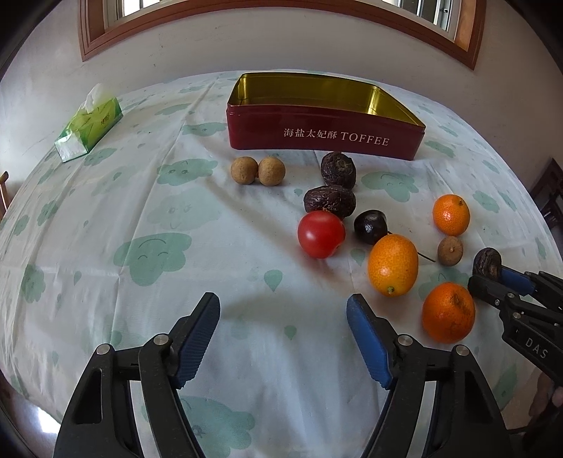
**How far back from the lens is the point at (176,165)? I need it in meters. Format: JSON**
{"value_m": 0.201}

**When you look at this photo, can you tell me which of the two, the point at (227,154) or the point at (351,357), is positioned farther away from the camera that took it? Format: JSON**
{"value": "point at (227,154)"}

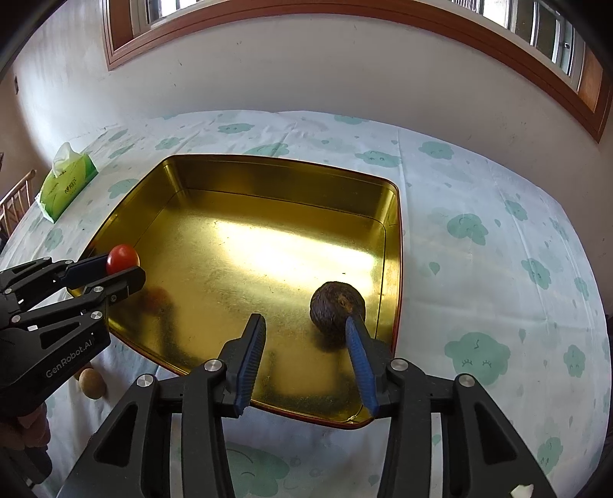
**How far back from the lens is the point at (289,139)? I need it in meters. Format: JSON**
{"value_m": 0.311}

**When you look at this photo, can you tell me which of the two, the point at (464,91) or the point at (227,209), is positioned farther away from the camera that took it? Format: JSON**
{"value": "point at (464,91)"}

